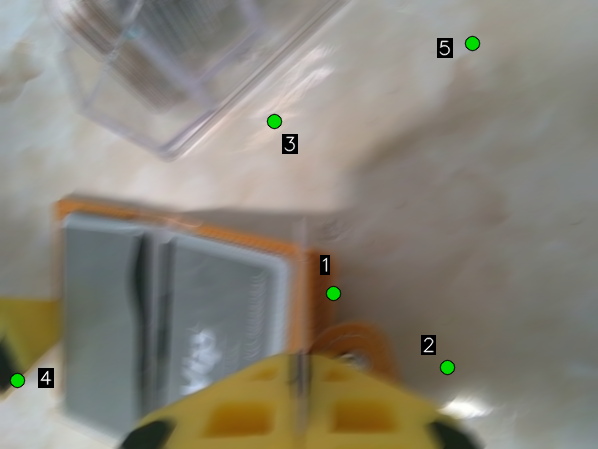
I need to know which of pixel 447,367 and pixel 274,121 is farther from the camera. pixel 274,121
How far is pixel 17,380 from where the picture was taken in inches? 6.5
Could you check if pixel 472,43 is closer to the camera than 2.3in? no
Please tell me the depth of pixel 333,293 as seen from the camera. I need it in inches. 4.8
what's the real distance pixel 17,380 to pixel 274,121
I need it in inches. 5.9
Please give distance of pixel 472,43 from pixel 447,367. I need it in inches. 3.5
